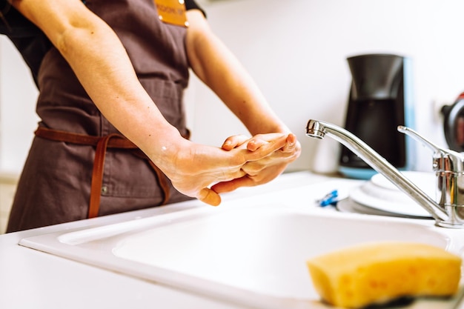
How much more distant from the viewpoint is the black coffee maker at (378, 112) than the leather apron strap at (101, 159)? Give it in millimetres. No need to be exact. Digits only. 452
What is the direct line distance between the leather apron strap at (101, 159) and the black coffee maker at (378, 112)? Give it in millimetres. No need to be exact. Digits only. 749
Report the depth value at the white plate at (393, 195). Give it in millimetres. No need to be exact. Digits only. 1176
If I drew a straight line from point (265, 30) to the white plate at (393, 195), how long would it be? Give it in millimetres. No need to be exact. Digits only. 846
